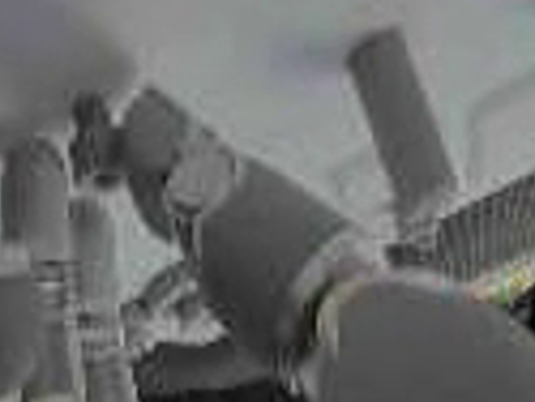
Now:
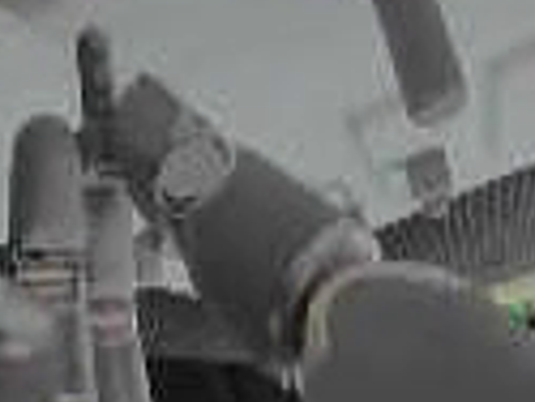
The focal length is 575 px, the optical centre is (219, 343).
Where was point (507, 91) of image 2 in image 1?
[488, 129]
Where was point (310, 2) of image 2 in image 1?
[290, 94]
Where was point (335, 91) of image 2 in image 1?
[318, 157]
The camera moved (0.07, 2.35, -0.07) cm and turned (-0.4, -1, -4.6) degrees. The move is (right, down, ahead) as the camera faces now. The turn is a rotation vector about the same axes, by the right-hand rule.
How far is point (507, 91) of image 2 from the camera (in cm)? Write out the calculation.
Same point in image 1: (488, 129)
Lens distortion: too large to triangulate
Depth ≈ 23.4 cm
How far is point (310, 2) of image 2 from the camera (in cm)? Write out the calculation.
Same point in image 1: (290, 94)
Lens distortion: too large to triangulate
Depth ≈ 14.9 cm
